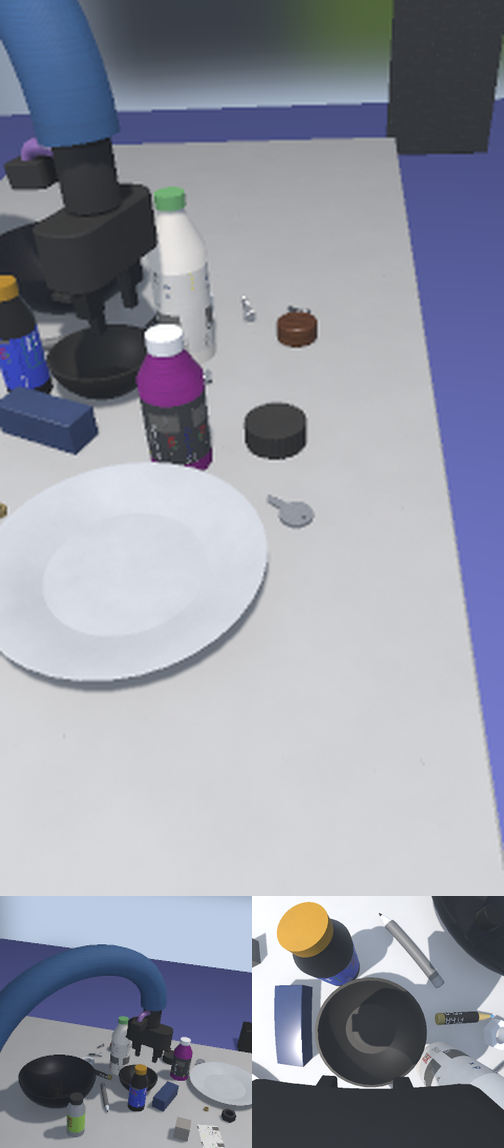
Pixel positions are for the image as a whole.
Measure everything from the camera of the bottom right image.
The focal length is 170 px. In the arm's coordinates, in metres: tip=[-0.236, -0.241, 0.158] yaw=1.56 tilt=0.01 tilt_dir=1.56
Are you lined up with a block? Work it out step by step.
Block: at (293, 1024)
Going straight down, the gripper lands at: (367, 1052)
Error right in the image ≈ -0.079 m
Error up in the image ≈ 0.038 m
Image right, in the arm's axes = (cos(yaw), sin(yaw)) = (cos(1.56), sin(1.56)) = (0.011, 1.000)
Image up, in the arm's axes = (-sin(yaw), cos(yaw)) = (-1.000, 0.011)
Move = error right × image right + error up × image up = -0.079 × (0.011, 1.000) + 0.038 × (-1.000, 0.011) = (-0.039, -0.079) m
New position = tip + move = (-0.236, -0.241) + (-0.039, -0.079) = (-0.275, -0.320) m
Distance to move = √((-0.039)² + (-0.079)²) = 0.088 m
Lined up (within 0.02 m)? 0.088 ≥ 0.02, so no
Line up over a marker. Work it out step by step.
Marker: at (460, 1017)
Going straight down, the gripper lands at: (367, 1052)
Error right in the image ≈ 0.113 m
Error up in the image ≈ 0.044 m
Image right, in the arm's axes = (cos(yaw), sin(yaw)) = (cos(1.56), sin(1.56)) = (0.011, 1.000)
Image up, in the arm's axes = (-sin(yaw), cos(yaw)) = (-1.000, 0.011)
Move = error right × image right + error up × image up = 0.113 × (0.011, 1.000) + 0.044 × (-1.000, 0.011) = (-0.043, 0.113) m
New position = tip + move = (-0.236, -0.241) + (-0.043, 0.113) = (-0.279, -0.128) m
Distance to move = √((-0.043)² + 0.113²) = 0.121 m
Already lined up (within 0.02 m)? 0.121 ≥ 0.02, so no
